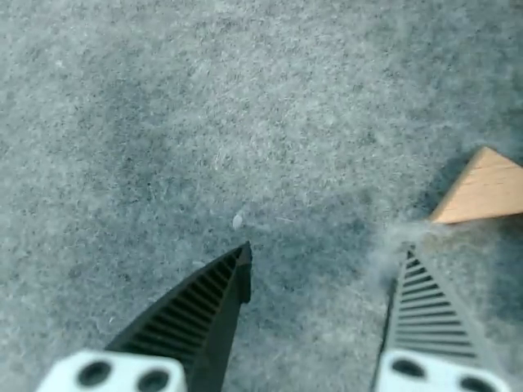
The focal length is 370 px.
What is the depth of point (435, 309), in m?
0.09
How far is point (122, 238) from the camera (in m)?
0.17
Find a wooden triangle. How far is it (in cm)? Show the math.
Position in the image: (487, 191)
Opposite edges: (476, 153), (476, 219)
Apparent span = 219 - 153 = 66 px
Actual span ~ 2.3 cm
Depth = focal length * actual span / apparent span = 370 * 2.3 / 66 = 12.9 cm
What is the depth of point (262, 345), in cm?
13.9
